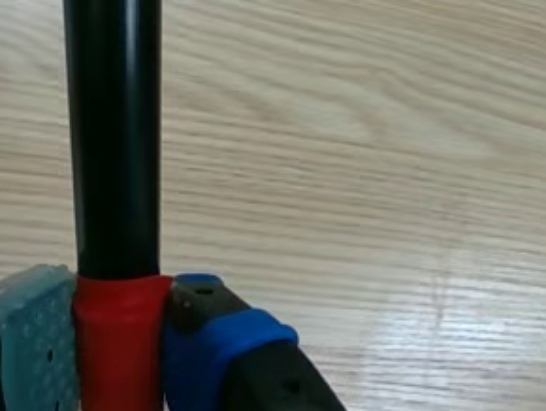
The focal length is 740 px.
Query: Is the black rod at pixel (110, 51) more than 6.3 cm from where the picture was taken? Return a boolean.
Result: true
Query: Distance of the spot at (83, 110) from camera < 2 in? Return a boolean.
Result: false
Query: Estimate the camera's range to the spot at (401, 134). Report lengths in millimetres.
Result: 285 mm
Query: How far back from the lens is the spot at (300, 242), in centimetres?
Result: 27.0 cm
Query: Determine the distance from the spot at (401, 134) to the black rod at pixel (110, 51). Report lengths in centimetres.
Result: 20.5 cm
